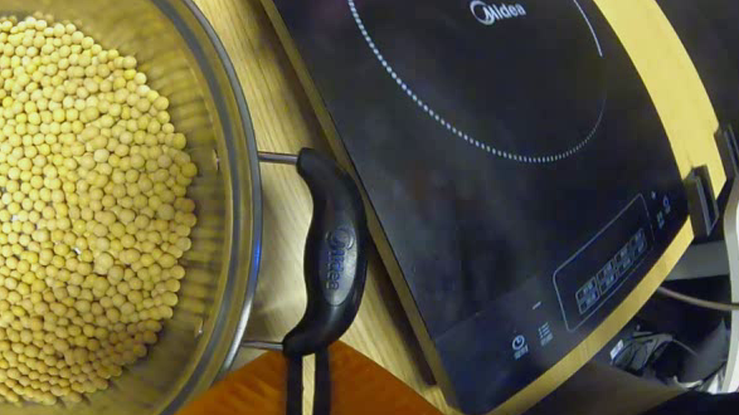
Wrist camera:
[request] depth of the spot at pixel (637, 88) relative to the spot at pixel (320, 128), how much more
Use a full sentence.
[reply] Behind the spot at pixel (320, 128), at a greater camera distance, sits the spot at pixel (637, 88), by 0.040 m.
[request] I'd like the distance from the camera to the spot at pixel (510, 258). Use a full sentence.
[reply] The picture puts the spot at pixel (510, 258) at a depth of 0.170 m.
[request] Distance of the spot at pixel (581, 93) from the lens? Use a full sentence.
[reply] The camera sees the spot at pixel (581, 93) at a depth of 0.205 m.
